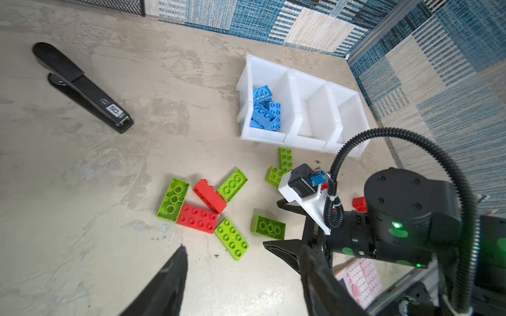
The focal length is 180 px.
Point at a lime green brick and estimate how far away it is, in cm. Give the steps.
Location: (230, 237)
Edge pixels: (220, 224), (243, 254)
Size in the image = √((243 - 220)² + (254 - 224)²) = 38 px
Physical size ≈ 6.4 cm
Distance from the camera = focal length · physical size / size in the image = 180 · 6.4 / 38 = 30.3 cm
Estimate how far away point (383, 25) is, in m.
0.659
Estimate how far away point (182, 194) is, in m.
0.310
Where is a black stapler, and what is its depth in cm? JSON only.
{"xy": [69, 80], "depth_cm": 26.8}
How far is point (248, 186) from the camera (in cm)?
37.8
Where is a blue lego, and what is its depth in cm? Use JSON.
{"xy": [319, 177], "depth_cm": 22.6}
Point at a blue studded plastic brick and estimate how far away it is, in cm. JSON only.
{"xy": [262, 93], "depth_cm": 43.4}
